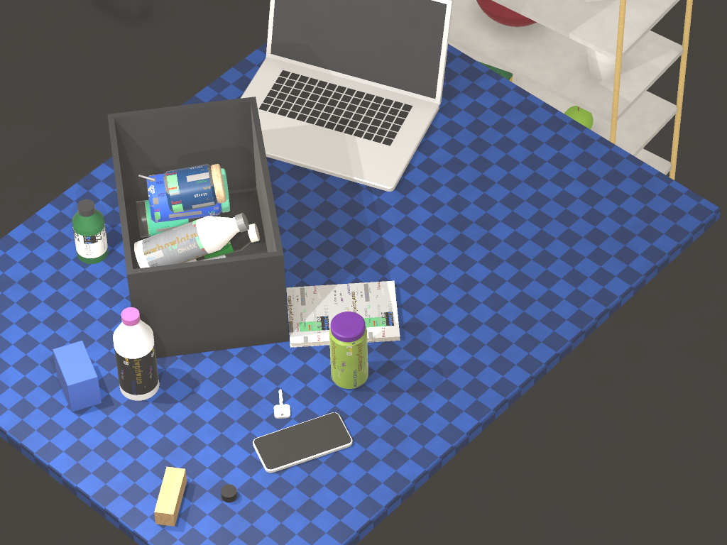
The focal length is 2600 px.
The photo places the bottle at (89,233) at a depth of 4.53 m.
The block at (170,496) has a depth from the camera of 4.21 m.
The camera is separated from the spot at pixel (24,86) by 5.92 m.
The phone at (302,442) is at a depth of 4.31 m.
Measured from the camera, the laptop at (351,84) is 4.87 m away.
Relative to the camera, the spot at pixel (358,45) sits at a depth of 4.83 m.
